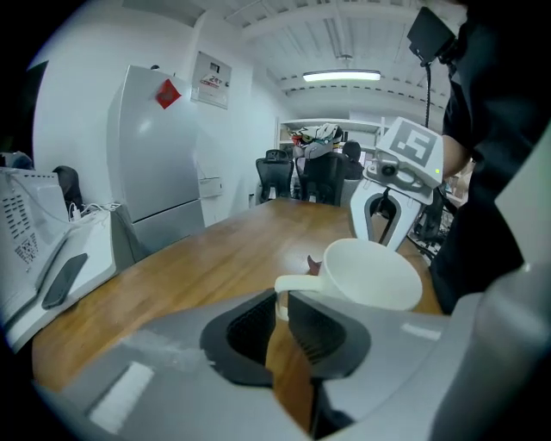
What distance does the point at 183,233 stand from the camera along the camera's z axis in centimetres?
81.2

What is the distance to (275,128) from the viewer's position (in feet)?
7.03

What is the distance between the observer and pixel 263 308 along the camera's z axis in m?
0.08

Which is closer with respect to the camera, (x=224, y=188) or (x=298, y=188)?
(x=224, y=188)

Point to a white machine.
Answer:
(52, 249)

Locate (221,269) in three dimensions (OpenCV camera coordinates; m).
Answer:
(-0.102, 0.085, 0.220)

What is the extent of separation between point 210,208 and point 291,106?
2.94 meters

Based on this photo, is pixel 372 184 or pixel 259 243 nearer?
pixel 372 184

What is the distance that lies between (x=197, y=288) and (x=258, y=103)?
7.763 feet

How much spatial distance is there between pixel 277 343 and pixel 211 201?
145.0 centimetres

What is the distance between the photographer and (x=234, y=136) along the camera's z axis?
137.5 cm

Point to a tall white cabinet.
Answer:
[158, 154]

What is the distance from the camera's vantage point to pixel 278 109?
2070mm

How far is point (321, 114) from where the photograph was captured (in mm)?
2418

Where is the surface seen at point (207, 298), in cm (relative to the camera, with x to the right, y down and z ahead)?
(-10.3, 11.1, 16.2)

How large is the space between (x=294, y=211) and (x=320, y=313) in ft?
1.55

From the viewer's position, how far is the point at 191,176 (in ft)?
2.59

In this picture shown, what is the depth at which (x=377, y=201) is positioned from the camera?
0.508ft

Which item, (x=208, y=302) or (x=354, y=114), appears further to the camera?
(x=354, y=114)
